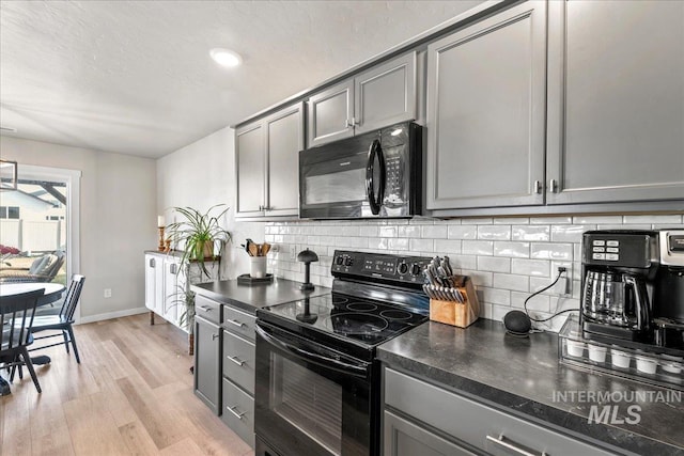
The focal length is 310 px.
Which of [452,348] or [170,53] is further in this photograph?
[170,53]

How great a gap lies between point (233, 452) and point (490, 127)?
2283mm

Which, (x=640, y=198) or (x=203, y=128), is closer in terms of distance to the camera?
(x=640, y=198)

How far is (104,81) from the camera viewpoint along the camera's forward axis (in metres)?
2.31

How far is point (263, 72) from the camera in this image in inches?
85.4

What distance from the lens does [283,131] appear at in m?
2.19

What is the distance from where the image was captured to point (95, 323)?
4.33 metres

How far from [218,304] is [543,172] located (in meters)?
1.94

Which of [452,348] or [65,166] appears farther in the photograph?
[65,166]

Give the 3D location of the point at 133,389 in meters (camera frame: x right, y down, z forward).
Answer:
(-1.74, 1.34, 2.62)

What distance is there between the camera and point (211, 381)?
218 centimetres

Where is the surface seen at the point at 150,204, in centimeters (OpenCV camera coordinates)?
(-299, -37, 490)

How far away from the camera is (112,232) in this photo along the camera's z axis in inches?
179

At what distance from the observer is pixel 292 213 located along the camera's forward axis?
2.14 meters

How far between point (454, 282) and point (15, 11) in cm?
252

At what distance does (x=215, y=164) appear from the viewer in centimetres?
365

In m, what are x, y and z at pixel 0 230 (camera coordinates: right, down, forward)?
(-4.07, 0.03, 3.74)

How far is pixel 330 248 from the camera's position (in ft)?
7.66

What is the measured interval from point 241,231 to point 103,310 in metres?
2.86

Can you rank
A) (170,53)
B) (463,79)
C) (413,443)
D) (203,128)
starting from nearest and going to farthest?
(413,443) → (463,79) → (170,53) → (203,128)

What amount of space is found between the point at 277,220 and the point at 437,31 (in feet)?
5.09

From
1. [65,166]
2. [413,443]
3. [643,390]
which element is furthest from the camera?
[65,166]

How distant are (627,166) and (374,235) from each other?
128cm
